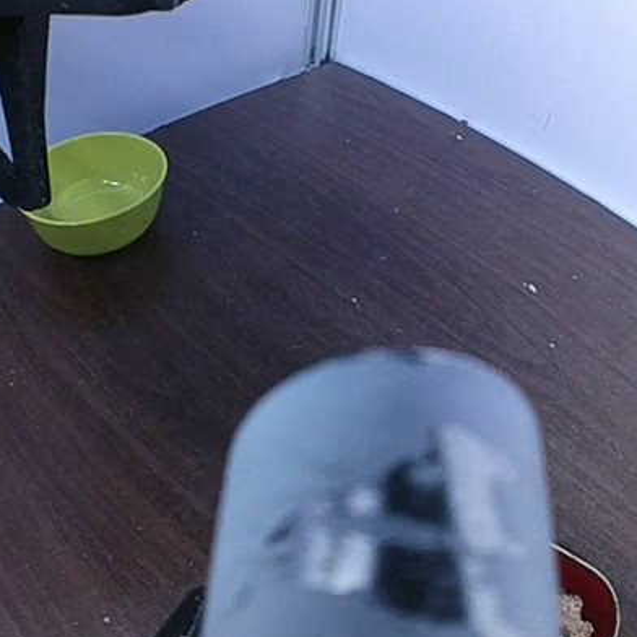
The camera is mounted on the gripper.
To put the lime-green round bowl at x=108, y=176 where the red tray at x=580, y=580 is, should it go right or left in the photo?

right

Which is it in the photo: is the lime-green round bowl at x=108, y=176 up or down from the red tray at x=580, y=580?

up

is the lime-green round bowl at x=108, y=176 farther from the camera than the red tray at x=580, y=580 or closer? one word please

farther

